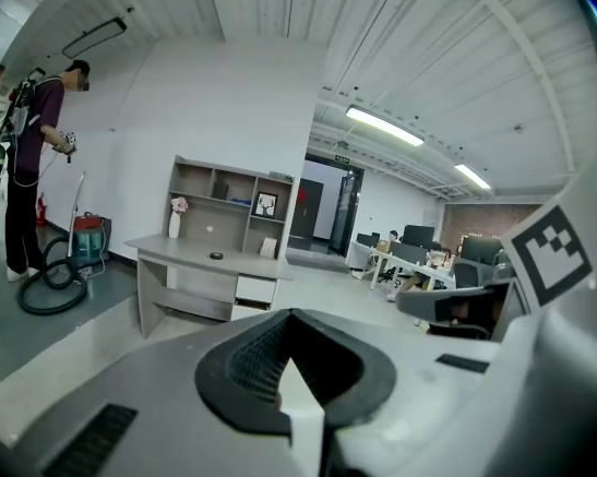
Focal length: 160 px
Which is more close to camera, the spot at column 215, row 151 or the spot at column 413, row 204?
The spot at column 215, row 151
So how far away from us is the spot at column 157, row 169 in this picture?
1.03 m
What is the Euclidean distance between the spot at column 157, row 169 and the spot at column 325, row 169?
3.90 m
In this image, is the spot at column 362, row 263 over 2 m away from the camera? Reply YES or NO.
YES
How far does the camera sit from the spot at column 274, row 224?
1.26 m
From the camera, how far is the spot at column 430, row 308?
0.13 m
Judging from the image, how far is the spot at column 215, row 151 from the spot at column 274, row 224?
0.76 m
Report the point-to-point distance between the spot at column 362, row 263 and the spot at column 430, row 308.
4.30 m
